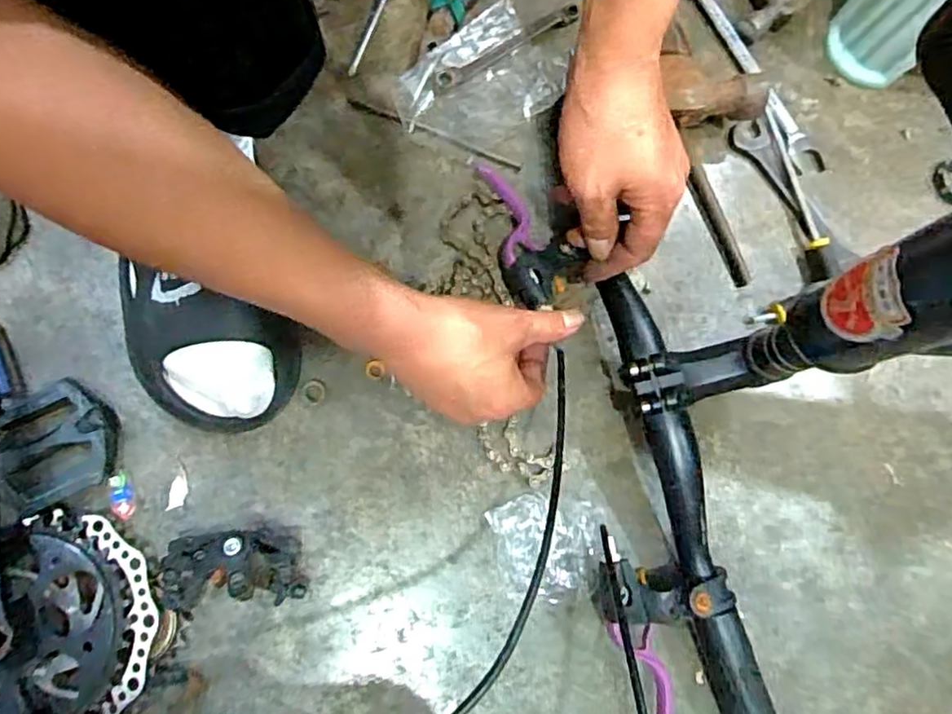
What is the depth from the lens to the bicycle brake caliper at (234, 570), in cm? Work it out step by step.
Edges: (158, 581), (301, 559)
Physical size parallel to the image plane ≈ 9.6 cm
Apparent size = √((301 - 158)² + (581 - 559)²) = 145 px
Focal length ≈ 630 px
Depth = focal length × physical size / apparent size = 630 × 9.6 / 145 = 41.7 cm
